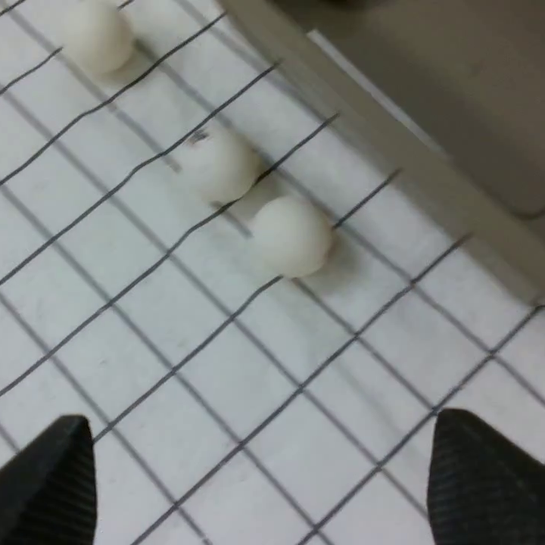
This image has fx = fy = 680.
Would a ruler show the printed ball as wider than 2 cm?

Yep.

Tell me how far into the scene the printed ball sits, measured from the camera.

Around 33.2 cm.

